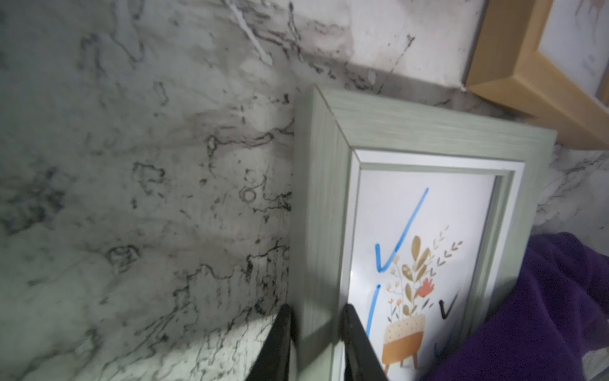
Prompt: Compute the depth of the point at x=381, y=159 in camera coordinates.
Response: 0.080 meters.

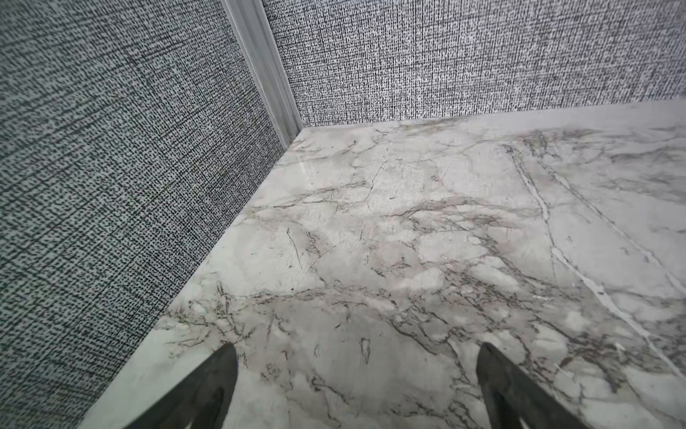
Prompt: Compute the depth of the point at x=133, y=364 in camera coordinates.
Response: 0.203 meters.

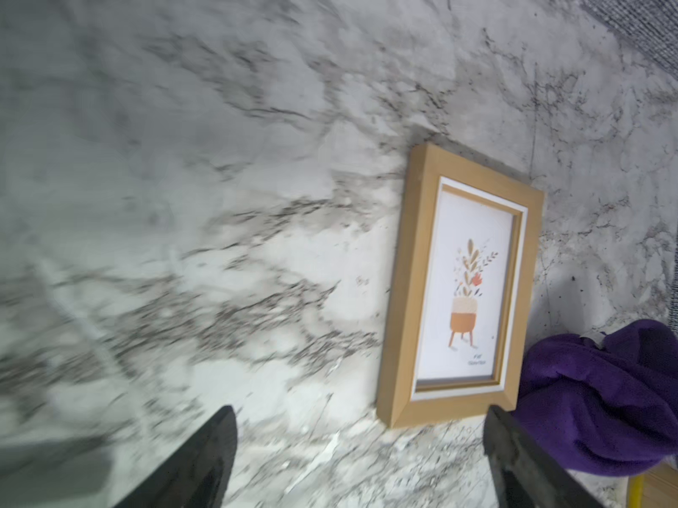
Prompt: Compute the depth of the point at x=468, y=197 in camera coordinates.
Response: 0.218 meters.

